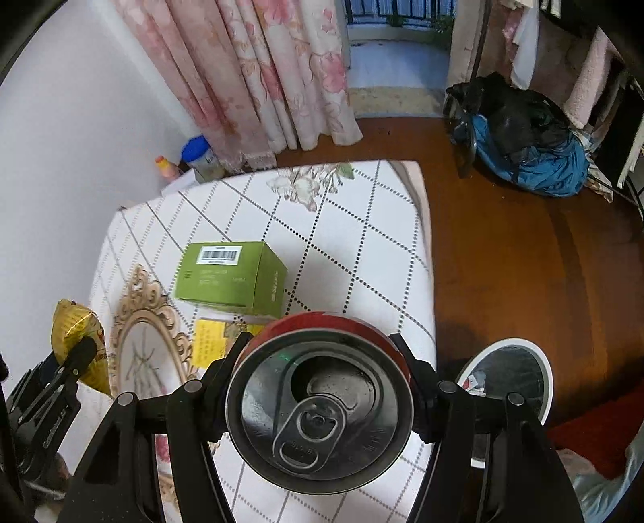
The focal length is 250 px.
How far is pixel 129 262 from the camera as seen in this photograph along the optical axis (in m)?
0.32

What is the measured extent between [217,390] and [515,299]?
836 mm

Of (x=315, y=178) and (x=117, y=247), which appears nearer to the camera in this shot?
(x=315, y=178)

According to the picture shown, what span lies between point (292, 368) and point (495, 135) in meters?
0.91

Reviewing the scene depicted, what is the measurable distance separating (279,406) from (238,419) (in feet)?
0.05

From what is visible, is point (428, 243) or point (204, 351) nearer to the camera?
point (204, 351)

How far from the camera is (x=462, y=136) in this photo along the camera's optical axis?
0.77m

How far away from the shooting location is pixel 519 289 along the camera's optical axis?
0.60 m

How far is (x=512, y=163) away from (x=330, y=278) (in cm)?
79.2

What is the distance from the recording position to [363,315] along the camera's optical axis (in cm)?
24.1

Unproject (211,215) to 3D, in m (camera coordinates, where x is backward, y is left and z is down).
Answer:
(-0.318, 0.152, -0.080)

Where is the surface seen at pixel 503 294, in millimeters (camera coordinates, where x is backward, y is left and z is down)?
(-612, -568, 67)

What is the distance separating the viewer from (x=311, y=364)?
0.07 m

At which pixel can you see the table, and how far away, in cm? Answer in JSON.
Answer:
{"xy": [362, 241], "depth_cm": 26.7}

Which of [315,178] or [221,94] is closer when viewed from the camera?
[315,178]

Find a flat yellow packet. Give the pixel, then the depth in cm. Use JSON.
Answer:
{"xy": [209, 342], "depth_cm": 24.8}

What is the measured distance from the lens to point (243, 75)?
0.57 m

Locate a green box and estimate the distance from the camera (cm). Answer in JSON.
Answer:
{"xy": [233, 277], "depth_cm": 19.9}

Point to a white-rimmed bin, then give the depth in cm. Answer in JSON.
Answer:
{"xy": [511, 378], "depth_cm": 40.4}

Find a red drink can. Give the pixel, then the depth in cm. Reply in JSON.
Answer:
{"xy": [319, 402], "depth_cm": 5.9}

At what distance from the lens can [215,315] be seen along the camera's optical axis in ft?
0.87

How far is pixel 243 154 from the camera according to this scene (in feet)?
2.88
